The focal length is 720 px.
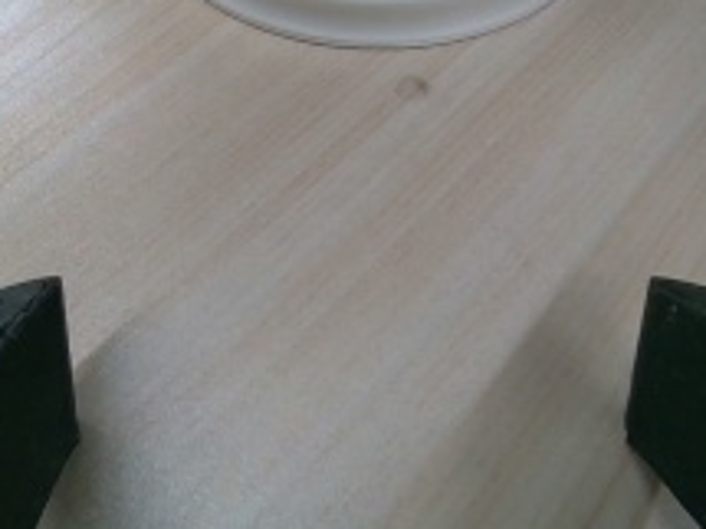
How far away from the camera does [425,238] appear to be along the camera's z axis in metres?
0.12

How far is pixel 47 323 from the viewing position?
79 mm

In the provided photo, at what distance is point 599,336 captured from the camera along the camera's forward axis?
11.3 cm

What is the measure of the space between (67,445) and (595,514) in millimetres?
72

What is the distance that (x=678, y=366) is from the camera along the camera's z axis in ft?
0.28

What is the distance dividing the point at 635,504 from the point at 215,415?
0.194ft

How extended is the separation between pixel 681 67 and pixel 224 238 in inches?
3.73

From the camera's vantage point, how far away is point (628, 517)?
0.10 m

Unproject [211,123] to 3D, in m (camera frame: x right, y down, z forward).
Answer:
(-0.026, -0.026, 0.129)

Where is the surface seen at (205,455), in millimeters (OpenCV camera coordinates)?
(-21, 27, 99)

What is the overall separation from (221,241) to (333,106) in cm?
3.5

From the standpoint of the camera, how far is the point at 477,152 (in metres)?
0.13

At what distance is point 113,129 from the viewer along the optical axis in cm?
12.6

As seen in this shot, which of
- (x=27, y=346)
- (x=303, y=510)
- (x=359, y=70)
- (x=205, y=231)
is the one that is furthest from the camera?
(x=359, y=70)

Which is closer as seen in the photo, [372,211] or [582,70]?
[372,211]

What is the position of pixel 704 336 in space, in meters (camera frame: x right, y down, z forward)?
(0.037, 0.008, 0.081)

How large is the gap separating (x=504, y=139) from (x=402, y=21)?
3.0 cm

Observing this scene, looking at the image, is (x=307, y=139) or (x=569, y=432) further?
(x=307, y=139)

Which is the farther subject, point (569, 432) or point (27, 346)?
point (569, 432)

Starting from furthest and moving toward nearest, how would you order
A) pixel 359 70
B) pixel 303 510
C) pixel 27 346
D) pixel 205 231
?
pixel 359 70
pixel 205 231
pixel 303 510
pixel 27 346

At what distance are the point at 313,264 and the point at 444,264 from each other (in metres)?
0.02

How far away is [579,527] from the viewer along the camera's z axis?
3.87 inches

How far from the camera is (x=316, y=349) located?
0.11 meters
